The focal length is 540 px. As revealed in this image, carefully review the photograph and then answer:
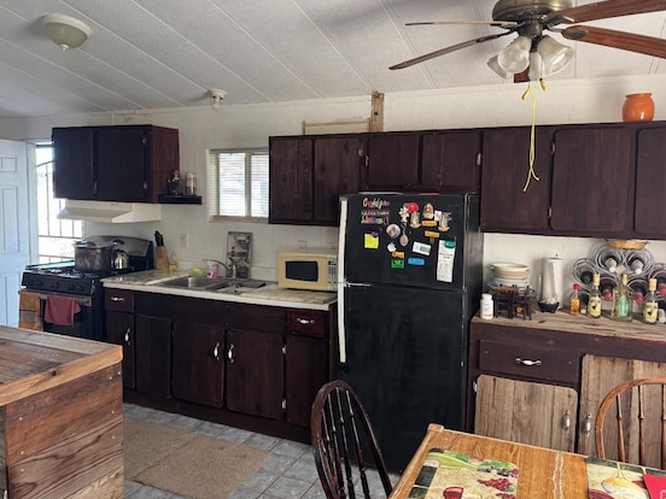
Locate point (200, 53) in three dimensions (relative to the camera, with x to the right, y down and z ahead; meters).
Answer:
(-0.81, -1.20, 3.29)

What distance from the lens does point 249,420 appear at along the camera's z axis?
3.63m

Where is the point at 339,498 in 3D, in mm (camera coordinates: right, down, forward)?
(17, 659, 1456)

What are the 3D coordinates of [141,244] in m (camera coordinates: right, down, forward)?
(-1.63, -0.05, 4.59)

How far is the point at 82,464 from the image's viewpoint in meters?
1.88

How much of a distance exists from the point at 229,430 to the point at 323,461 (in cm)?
238

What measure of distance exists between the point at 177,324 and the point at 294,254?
96cm

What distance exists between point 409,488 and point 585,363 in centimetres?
175

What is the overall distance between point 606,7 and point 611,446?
2.12 metres

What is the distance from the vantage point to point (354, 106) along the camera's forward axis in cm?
376

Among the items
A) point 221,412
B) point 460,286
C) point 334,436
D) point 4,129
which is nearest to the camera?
point 334,436

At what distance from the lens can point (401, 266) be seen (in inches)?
117

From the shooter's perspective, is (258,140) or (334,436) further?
(258,140)

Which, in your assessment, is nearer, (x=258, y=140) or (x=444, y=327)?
(x=444, y=327)

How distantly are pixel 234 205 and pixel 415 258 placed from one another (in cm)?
193

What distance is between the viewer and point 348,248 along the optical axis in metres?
3.10

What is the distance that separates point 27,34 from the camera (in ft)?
10.5

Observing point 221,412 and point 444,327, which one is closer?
point 444,327

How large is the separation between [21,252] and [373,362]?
402 centimetres

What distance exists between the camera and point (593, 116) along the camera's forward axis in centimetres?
319

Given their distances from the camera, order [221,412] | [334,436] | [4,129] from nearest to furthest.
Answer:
[334,436], [221,412], [4,129]

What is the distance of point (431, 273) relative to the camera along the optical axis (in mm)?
2899

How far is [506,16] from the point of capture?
1.96 metres
